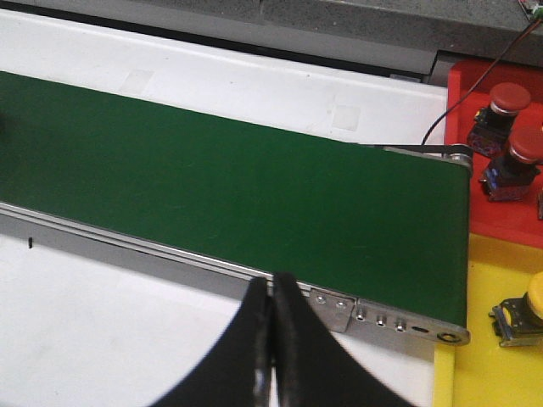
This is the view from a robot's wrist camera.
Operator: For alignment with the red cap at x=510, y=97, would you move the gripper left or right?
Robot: Right.
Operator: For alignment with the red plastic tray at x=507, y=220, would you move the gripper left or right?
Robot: Right.
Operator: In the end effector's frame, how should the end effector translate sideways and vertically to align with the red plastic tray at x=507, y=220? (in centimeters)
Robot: 23.1 cm right / 10.0 cm down.
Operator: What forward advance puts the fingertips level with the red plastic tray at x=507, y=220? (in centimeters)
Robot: 28.5 cm.
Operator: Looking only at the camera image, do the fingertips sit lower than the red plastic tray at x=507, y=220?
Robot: Yes.
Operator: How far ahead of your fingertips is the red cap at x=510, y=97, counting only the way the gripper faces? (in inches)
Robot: 12.7 in.
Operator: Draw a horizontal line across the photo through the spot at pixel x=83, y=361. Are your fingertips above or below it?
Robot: Above.
